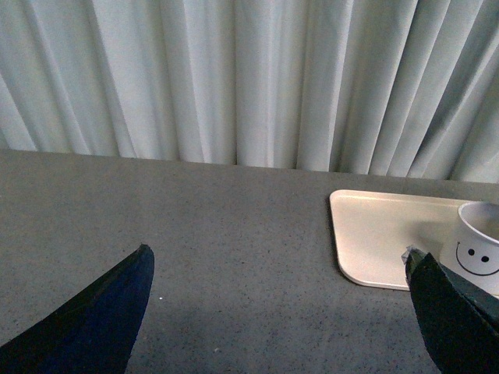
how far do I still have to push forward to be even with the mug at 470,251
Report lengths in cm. 21 cm
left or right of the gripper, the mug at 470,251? right
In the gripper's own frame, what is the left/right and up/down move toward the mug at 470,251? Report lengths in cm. right 26 cm, down 18 cm
